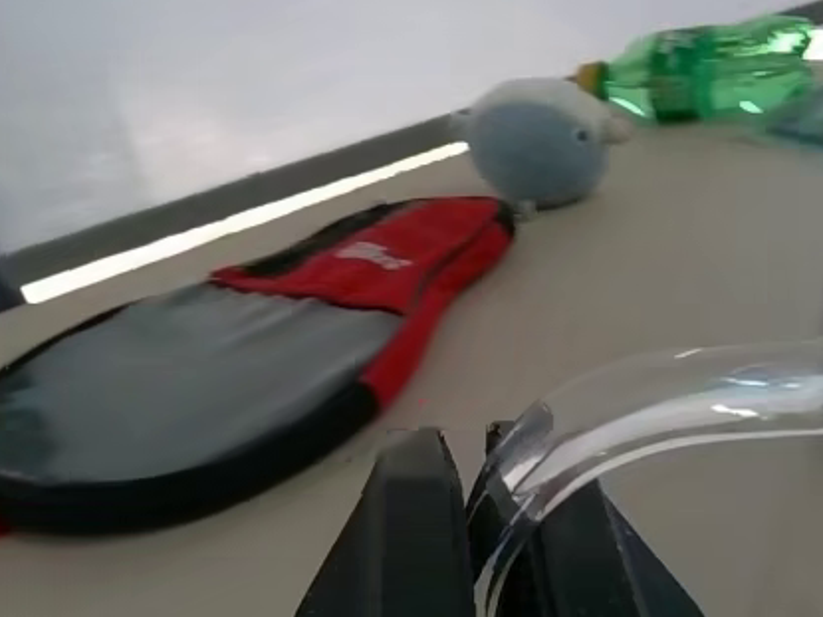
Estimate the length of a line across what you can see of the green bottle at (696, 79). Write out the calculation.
Actual span ~ 5.9 cm
Opposite edges: (689, 28), (702, 118)
Span in pixels = sqrt((702 - 689)**2 + (118 - 28)**2) = 91 px
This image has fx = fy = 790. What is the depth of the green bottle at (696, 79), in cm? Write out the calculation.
Distance from the camera = focal length * actual span / span in pixels = 790 * 5.9 / 91 = 51.2 cm
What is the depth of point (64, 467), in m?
0.252
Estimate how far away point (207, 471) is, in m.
0.234
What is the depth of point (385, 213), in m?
0.410
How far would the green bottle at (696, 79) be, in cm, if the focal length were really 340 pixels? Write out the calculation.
Distance from the camera = focal length * actual span / span in pixels = 340 * 5.9 / 91 = 22.0 cm
